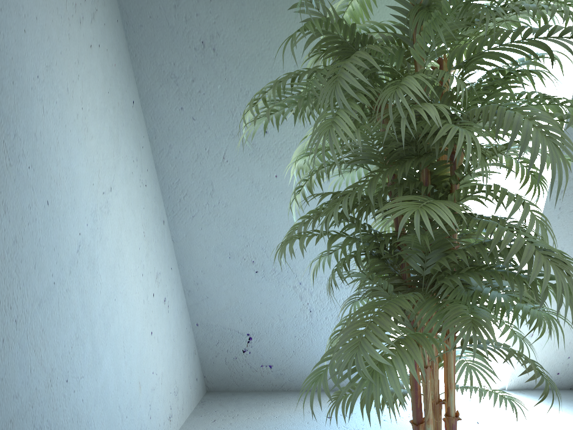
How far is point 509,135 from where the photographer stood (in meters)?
1.53

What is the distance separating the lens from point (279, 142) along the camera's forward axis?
7.82 feet

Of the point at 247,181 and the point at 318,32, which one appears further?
the point at 247,181

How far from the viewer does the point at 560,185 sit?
102cm

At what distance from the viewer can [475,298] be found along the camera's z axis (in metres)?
1.29

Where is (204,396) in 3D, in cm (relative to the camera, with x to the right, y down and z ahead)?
(-50, 111, 330)

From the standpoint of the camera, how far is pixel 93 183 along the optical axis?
5.89ft

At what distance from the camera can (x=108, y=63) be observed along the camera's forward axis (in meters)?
1.96

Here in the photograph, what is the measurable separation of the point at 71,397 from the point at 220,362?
5.56 feet

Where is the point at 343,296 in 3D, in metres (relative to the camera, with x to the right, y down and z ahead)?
(0.31, 0.44, 2.89)

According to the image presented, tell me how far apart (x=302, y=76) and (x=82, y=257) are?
2.88 feet

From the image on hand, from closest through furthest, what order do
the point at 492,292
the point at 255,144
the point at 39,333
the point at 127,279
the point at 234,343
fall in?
the point at 492,292
the point at 39,333
the point at 127,279
the point at 255,144
the point at 234,343

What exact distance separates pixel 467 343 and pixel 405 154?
55 centimetres

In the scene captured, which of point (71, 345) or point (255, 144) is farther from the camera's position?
point (255, 144)

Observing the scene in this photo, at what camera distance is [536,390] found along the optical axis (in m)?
3.25

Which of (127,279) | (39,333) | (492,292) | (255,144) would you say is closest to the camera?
(492,292)

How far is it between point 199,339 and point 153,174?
1138 mm

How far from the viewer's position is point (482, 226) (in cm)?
119

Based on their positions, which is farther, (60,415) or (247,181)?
(247,181)

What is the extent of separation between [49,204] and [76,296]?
0.31 metres

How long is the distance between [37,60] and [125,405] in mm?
1259

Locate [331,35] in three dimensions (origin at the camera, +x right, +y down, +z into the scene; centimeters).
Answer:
(13, -53, 160)

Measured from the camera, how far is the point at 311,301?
9.58ft
